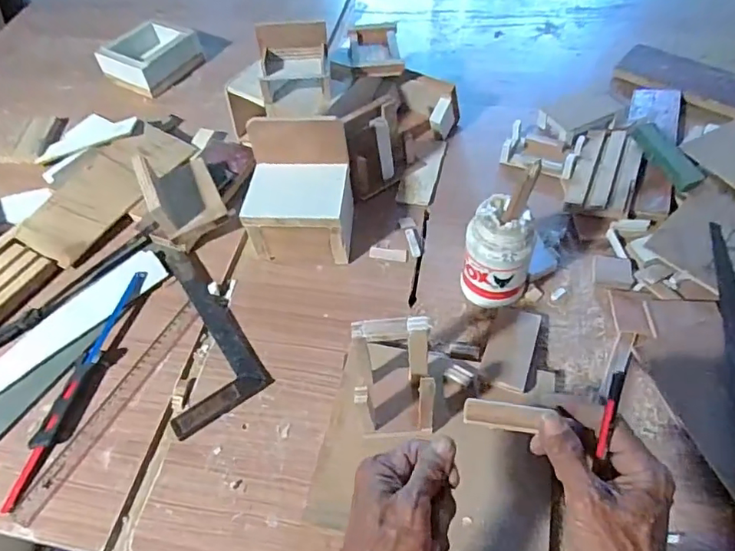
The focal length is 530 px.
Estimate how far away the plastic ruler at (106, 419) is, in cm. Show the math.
Edges: (192, 308), (16, 522)
True span ≈ 32.7 cm
Apparent span = √((192 − 16)² + (522 − 308)²) = 277 px
Distance from the camera = focal length × true span / apparent span = 530 × 32.7 / 277 = 62.6 cm
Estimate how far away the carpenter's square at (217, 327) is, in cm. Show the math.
Edges: (158, 246), (250, 398)
True span ≈ 22.8 cm
Apparent span = √((250 − 158)² + (398 − 246)²) = 178 px
Distance from the camera = focal length × true span / apparent span = 530 × 22.8 / 178 = 67.9 cm
